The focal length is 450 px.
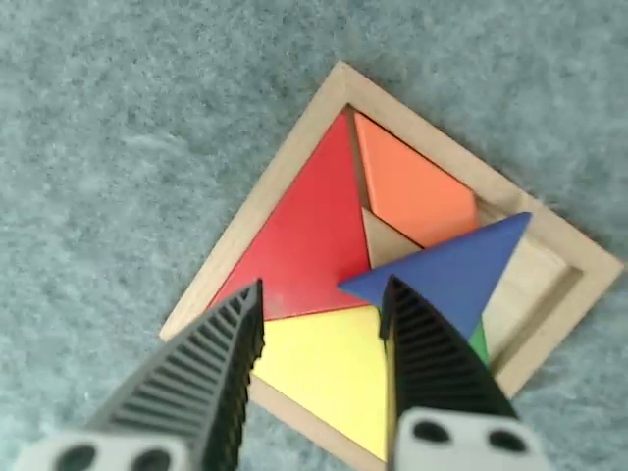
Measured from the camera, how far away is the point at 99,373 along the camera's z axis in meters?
0.16

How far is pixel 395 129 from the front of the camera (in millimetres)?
136

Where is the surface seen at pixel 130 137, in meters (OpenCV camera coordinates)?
(-0.056, -0.030, 0.145)

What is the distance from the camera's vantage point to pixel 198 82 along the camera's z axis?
0.14m

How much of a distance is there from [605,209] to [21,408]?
21.7cm

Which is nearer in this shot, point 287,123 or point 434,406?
point 434,406

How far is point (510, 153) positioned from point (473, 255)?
0.03 m

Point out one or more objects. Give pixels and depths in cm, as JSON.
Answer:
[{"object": "square wooden tray", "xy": [579, 266], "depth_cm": 14.1}, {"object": "red triangle", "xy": [305, 246], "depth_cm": 14.4}, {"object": "dark blue triangle", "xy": [451, 270], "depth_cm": 13.9}]

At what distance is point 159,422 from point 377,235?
0.287ft

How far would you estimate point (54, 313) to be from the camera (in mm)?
158

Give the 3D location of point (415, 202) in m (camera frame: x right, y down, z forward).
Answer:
(0.035, -0.008, 0.140)

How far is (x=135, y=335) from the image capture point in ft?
0.52

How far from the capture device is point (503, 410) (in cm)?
8.0

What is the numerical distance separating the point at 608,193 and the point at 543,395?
74 millimetres

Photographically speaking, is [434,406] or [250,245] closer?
[434,406]

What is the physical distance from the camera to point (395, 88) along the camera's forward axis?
138 mm

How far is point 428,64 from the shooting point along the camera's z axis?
0.441 feet
